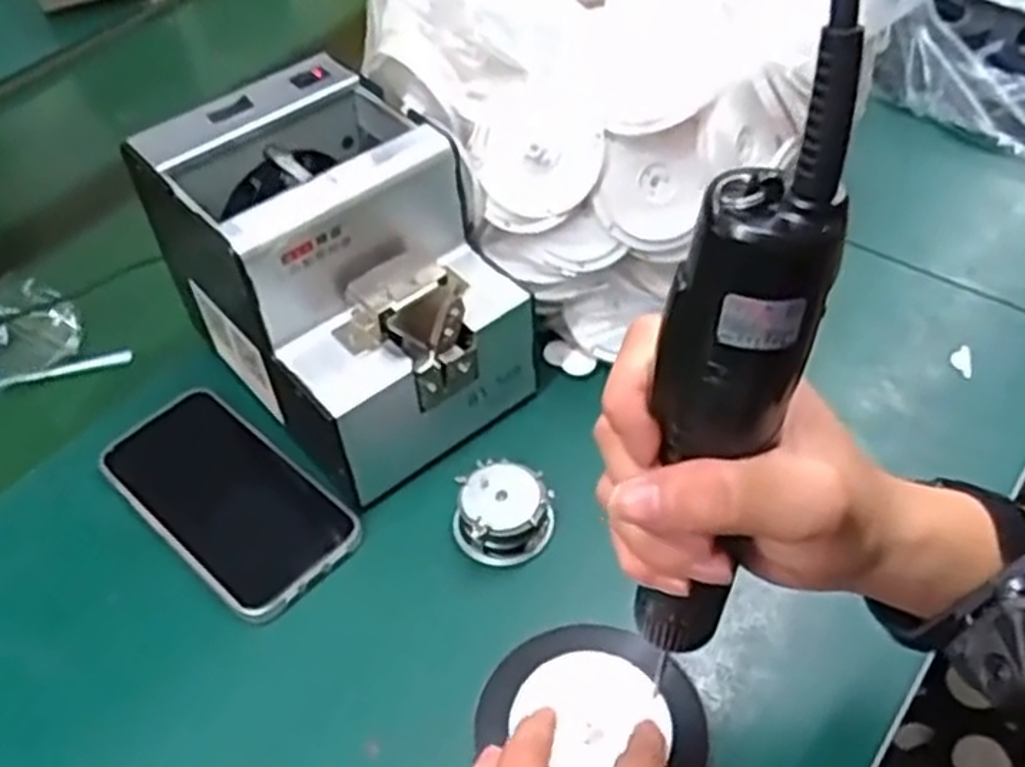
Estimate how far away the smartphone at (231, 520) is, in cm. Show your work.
Opposite edges: (149, 416), (314, 583)
Real span across the view ≈ 12.4 cm
Span in pixels = √((314 - 149)² + (583 - 416)²) = 235 px
Focal length ≈ 960 px
Depth = focal length × real span / span in pixels = 960 × 12.4 / 235 = 50.7 cm
